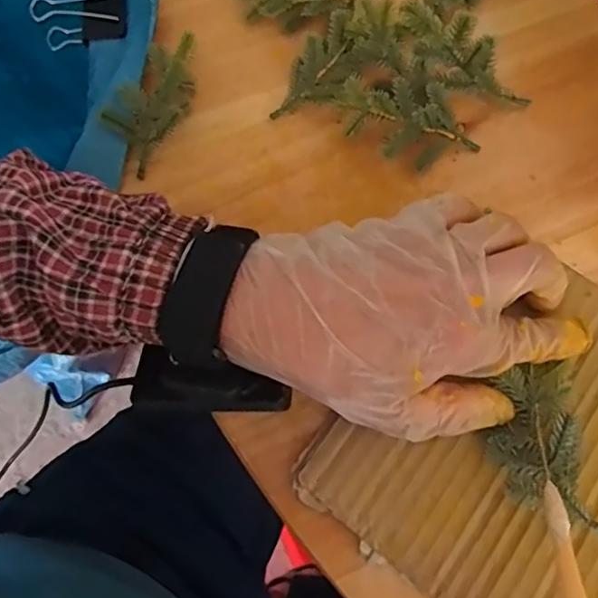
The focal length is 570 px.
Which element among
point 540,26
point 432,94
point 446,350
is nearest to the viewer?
point 446,350

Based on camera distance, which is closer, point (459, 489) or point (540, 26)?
point (459, 489)

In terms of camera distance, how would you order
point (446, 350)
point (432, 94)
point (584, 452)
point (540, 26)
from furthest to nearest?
point (540, 26) > point (432, 94) > point (584, 452) > point (446, 350)

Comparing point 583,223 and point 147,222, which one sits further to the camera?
point 583,223

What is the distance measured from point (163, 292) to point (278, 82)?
6.88 inches

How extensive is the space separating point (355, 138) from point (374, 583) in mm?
225

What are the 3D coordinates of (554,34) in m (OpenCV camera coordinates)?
(0.164, -0.170, 0.341)

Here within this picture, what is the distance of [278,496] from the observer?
284 millimetres

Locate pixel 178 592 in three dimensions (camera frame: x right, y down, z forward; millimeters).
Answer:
(-89, 216, 476)

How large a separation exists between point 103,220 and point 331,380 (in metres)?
0.12

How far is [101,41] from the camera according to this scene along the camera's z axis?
355mm

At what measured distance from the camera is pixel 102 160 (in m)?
0.33

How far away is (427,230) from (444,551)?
143mm

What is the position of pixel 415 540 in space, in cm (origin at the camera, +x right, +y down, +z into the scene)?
(5.3, 10.5, 27.4)

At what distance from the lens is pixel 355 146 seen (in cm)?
32.7

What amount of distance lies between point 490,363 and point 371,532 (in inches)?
3.70

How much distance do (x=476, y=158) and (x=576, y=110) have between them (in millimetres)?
73

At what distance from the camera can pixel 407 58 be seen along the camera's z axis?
0.31 metres

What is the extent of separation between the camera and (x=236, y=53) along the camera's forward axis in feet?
1.14

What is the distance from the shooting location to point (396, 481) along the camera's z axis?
27.9cm

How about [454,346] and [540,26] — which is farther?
[540,26]

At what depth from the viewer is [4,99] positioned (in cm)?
76.0

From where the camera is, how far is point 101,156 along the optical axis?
32.6 cm
